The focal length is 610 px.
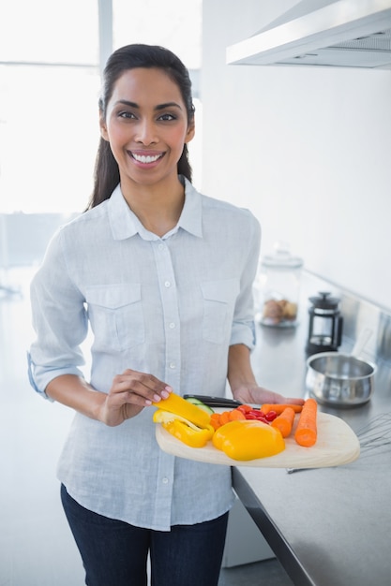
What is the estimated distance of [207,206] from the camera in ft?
3.77

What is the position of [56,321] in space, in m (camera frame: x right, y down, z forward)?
(-0.25, 0.05, 1.10)

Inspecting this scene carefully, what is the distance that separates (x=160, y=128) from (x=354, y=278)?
1.01 meters

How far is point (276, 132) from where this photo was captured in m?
2.32

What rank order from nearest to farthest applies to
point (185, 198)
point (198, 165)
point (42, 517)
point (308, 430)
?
point (308, 430), point (185, 198), point (42, 517), point (198, 165)

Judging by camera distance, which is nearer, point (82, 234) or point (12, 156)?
point (82, 234)

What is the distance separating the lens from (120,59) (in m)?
1.04

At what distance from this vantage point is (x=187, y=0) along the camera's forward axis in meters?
4.75

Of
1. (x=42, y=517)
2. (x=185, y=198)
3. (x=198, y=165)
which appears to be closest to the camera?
(x=185, y=198)

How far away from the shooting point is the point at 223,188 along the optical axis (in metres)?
3.04

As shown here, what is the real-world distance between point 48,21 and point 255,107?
2958 millimetres

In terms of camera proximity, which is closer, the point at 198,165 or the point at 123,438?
the point at 123,438

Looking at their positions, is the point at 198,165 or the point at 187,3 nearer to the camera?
the point at 198,165

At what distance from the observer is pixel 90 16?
187 inches

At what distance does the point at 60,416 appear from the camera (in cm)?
278

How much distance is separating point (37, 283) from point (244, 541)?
1.10 meters

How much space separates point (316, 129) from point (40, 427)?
1701 millimetres

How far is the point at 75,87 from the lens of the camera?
4.90 metres

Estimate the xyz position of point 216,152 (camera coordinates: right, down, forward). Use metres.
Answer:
(0.11, -0.72, 3.12)

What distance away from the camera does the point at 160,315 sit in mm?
1077

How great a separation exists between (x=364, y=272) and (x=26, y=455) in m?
1.53

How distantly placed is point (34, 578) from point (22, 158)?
12.7 feet

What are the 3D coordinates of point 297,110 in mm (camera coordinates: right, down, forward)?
(353, -630, 2107)
